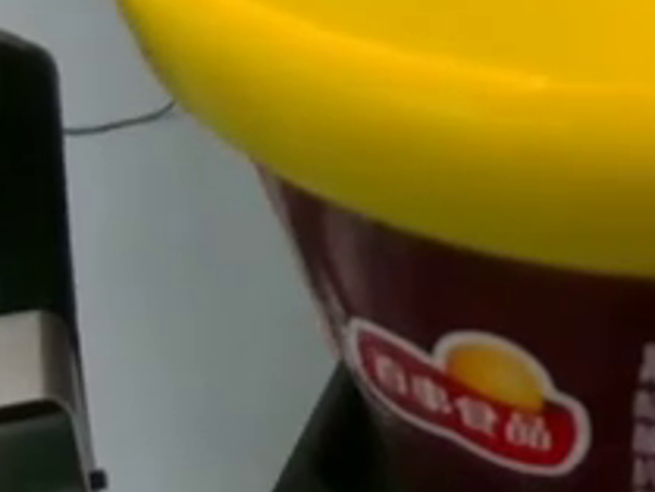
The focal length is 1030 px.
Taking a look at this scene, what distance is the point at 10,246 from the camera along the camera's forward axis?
1.616 feet

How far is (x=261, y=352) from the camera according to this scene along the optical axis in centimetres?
132.9

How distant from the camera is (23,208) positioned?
0.506 meters

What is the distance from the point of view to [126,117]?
1.577 metres

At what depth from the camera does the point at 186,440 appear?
1.279 m

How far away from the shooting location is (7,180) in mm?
513

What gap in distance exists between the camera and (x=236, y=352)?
4.380ft
